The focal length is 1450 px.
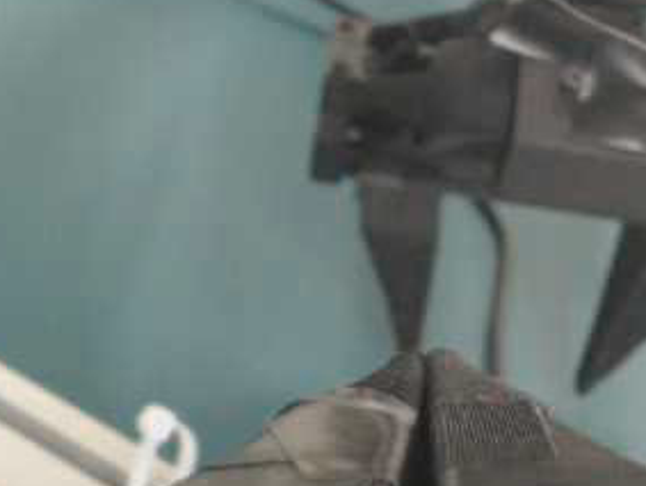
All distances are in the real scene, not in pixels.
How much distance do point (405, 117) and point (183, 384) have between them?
0.14m

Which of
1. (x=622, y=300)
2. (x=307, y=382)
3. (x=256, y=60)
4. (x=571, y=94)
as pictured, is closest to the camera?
(x=571, y=94)

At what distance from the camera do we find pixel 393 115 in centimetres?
41.9

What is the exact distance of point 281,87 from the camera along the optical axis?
622 millimetres

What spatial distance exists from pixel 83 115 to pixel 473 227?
16.3 centimetres

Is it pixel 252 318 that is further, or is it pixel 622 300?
pixel 252 318

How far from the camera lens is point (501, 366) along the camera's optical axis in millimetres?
519

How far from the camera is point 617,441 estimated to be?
19.64 inches

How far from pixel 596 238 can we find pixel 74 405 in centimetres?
21.4

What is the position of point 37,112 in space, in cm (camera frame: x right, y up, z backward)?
(-11.3, 5.2, -59.7)

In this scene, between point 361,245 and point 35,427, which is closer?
point 35,427

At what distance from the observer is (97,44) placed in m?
0.63

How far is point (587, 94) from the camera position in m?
0.40

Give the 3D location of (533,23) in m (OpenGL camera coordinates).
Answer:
(0.058, 0.061, -0.403)

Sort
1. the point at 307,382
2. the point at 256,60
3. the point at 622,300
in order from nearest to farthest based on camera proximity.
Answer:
the point at 622,300 < the point at 307,382 < the point at 256,60

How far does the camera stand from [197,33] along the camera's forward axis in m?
0.64

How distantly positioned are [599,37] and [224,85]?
250 millimetres

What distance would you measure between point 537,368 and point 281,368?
92 mm

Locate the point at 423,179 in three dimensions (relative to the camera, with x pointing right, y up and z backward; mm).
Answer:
(30, 19, -429)

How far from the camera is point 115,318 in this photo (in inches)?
20.54

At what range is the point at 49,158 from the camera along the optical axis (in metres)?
0.58

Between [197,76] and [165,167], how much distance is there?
59mm
